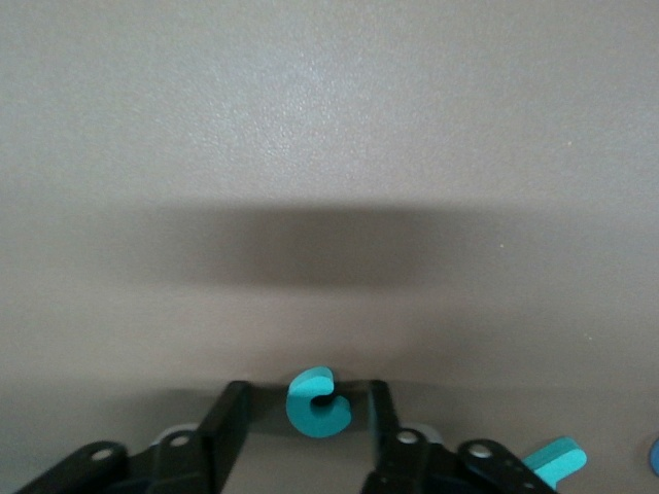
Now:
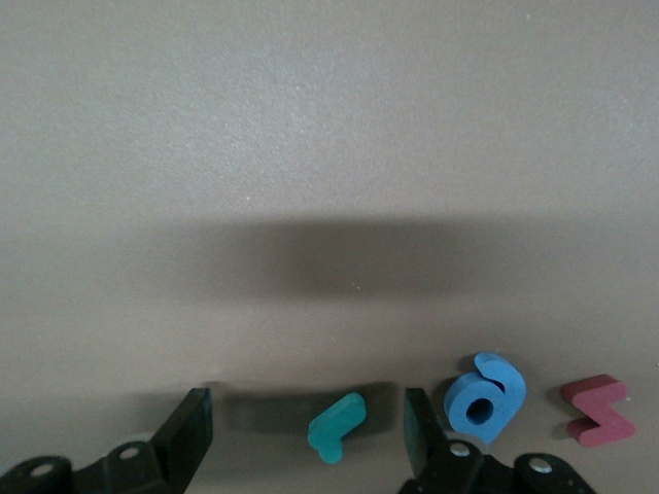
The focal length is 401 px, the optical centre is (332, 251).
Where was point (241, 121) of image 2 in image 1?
[507, 166]
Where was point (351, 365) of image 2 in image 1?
[568, 410]
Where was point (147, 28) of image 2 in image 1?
[430, 63]
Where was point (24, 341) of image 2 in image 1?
[251, 365]
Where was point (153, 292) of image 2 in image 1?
[390, 327]
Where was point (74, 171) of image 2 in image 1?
[331, 201]
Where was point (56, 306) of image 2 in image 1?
[289, 333]
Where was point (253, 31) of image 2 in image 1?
[536, 76]
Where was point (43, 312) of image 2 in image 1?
[275, 339]
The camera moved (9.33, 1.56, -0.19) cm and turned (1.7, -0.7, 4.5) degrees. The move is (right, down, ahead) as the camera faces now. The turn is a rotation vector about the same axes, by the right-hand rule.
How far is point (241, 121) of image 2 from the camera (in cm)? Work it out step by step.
In image 1: (507, 166)
Lens distortion: small
With the camera's turn undone = (507, 166) rotated by (-1.7, 0.7, -4.5) degrees = (505, 164)
Shift in x = 505 − 241 = 264 px
Pixels from centre = 505 − 332 = 173 px
Depth = (focal length × move right − pixels from centre × move ahead) ÷ shift = (401 × 9.33 − 173 × (-0.19)) ÷ 264 = (3741.33 − (-32.87)) ÷ 264 = 3774.2 ÷ 264 = 14.3 cm
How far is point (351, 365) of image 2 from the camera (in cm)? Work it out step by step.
In image 1: (568, 410)
Lens distortion: small
With the camera's turn undone = (568, 410) rotated by (-1.7, 0.7, -4.5) degrees = (590, 406)
Shift in x = 590 − 351 = 239 px
Pixels from centre = 590 − 332 = 258 px
Depth = (focal length × move right − pixels from centre × move ahead) ÷ shift = (401 × 9.33 − 258 × (-0.19)) ÷ 239 = (3741.33 − (-49.02)) ÷ 239 = 3790.35 ÷ 239 = 15.9 cm
